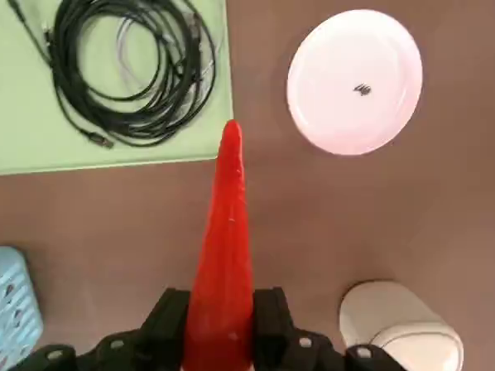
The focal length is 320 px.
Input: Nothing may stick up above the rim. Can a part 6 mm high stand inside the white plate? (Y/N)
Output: Y
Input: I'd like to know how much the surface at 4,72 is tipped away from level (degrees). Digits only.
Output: 1
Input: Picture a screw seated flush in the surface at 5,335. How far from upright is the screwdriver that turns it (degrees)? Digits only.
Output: 83
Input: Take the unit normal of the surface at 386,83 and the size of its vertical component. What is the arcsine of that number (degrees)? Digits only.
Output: 88
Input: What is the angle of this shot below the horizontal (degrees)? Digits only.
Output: 76
